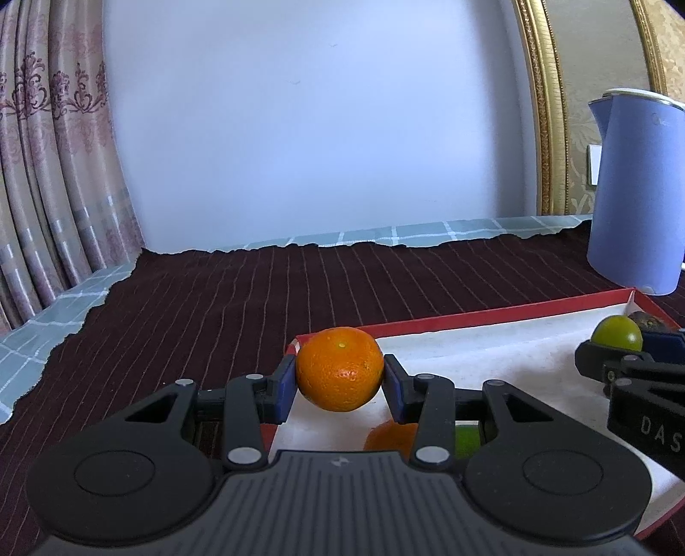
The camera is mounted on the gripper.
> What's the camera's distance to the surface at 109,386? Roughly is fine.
Approximately 10 in
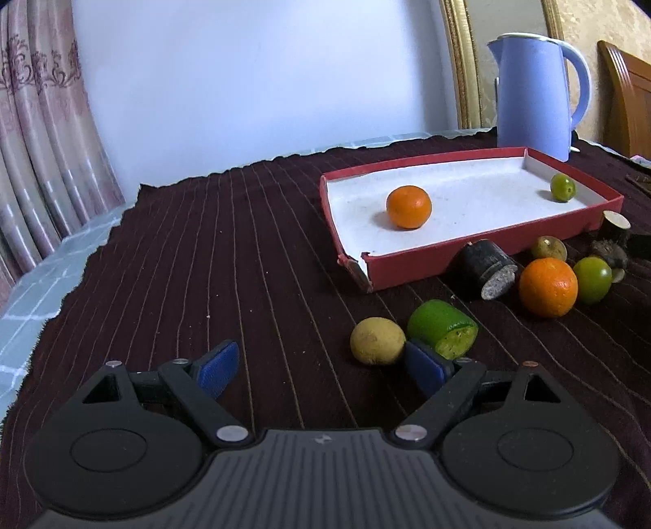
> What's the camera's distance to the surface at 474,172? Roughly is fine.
Approximately 14 in
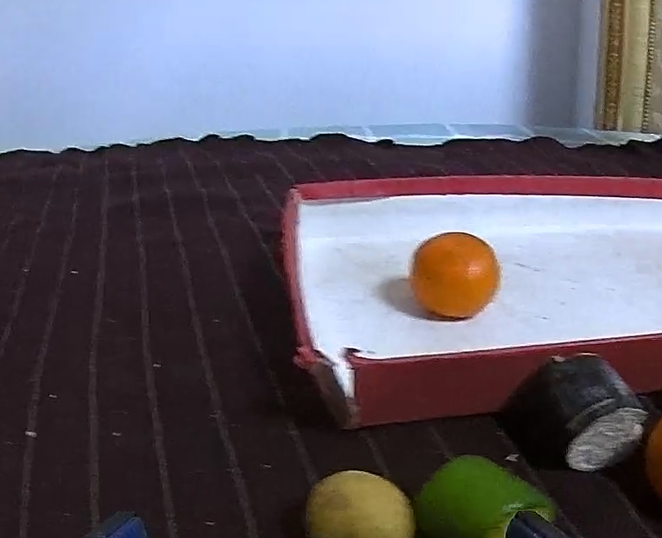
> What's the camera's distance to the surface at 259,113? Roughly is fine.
Approximately 38 in
